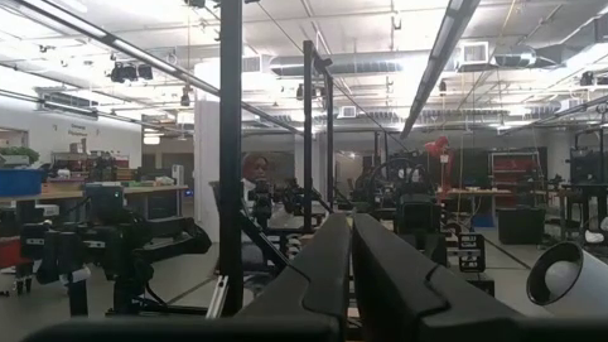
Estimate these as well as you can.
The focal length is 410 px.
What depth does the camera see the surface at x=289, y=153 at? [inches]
The camera is separated from the surface at x=289, y=153 by 181.8 in.
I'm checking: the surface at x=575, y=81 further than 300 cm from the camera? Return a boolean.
true
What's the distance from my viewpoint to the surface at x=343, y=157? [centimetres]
From the lens, the surface at x=343, y=157 is about 440.7 cm away.
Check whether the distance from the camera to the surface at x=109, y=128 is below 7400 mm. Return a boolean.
true
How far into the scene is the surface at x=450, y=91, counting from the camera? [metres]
The surface at x=450, y=91 lies at roughly 4.541 m from the camera.
